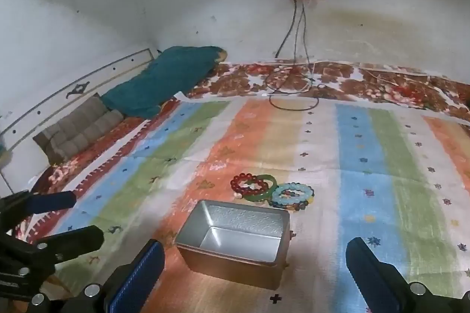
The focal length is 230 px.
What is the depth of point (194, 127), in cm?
69.1
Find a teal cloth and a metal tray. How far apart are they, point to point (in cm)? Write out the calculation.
Teal cloth: pixel (179, 68), depth: about 94.5 cm
Metal tray: pixel (240, 243), depth: about 35.0 cm
Gap across the image: about 71.2 cm
Depth gap = 94.5 - 35.0 = 59.5 cm
Straight-line distance = sqrt(gap across the image^2 + depth gap^2) = sqrt(71.2^2 + 59.5^2) = 92.8 cm
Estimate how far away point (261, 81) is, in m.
0.931
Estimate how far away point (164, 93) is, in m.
0.864
